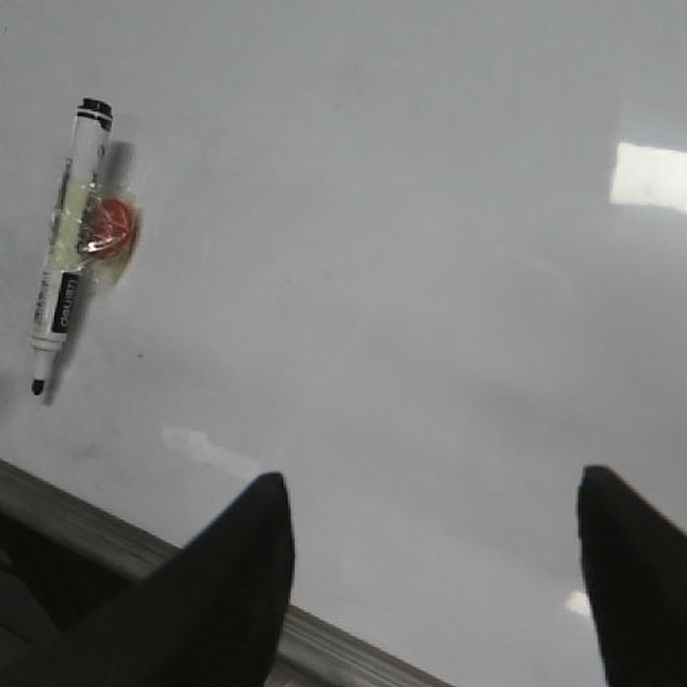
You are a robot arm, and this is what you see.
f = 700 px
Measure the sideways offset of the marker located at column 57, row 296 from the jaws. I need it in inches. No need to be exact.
left: 7 in
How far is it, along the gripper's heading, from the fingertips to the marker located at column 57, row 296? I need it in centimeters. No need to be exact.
roughly 23 cm
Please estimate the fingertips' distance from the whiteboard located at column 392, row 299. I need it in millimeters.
roughly 194 mm
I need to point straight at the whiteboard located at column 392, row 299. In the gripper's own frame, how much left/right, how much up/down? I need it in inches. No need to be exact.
left: 1 in / down: 1 in
